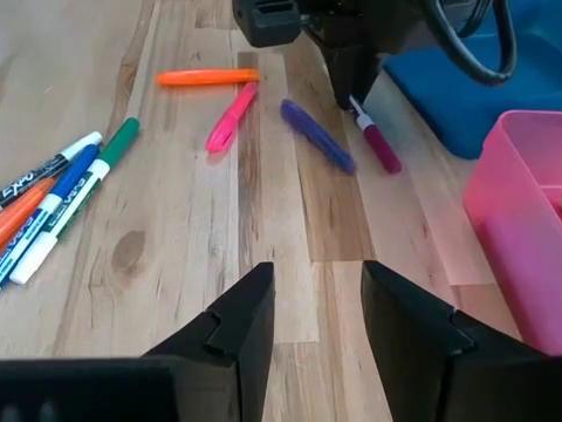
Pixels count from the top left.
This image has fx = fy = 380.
### Tell me the horizontal and vertical moves to align the end effector with the pink marker near <230, 115>. I need it in centimeters. Tell me briefly.
Approximately 5.5 cm left and 2.1 cm up.

### The gripper should point straight at the orange marker near <207, 77>. How far must it move in each in-plane direction? I need it in centimeters. Answer in a sentence.
Shift it 7.8 cm left and 4.8 cm up.

### Am I, at my fingertips, closer than 9.4 cm to the purple marker near <316, 136>?
no

### Please report the distance between the lens and the pink marker near <230, 115>. I need it in centimeters. Answer in a sentence.
The pink marker near <230, 115> sits about 29.8 cm away.

### How far is it, along the gripper's heading, from the fingertips to the orange marker near <207, 77>? I need it in centimeters. Tell me briefly.
The orange marker near <207, 77>: 24.7 cm.

